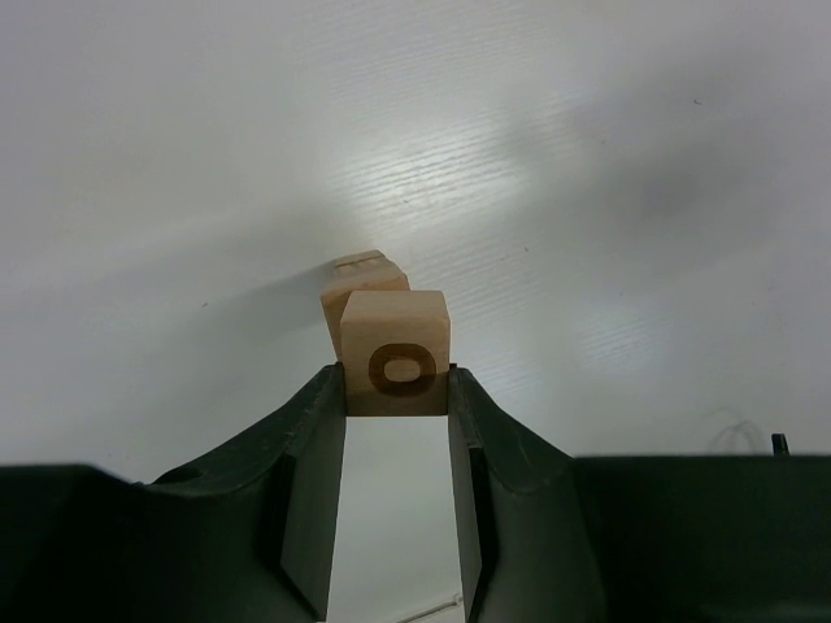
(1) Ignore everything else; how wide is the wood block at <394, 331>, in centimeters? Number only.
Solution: 2.9
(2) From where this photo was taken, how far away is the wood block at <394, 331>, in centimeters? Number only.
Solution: 13.8
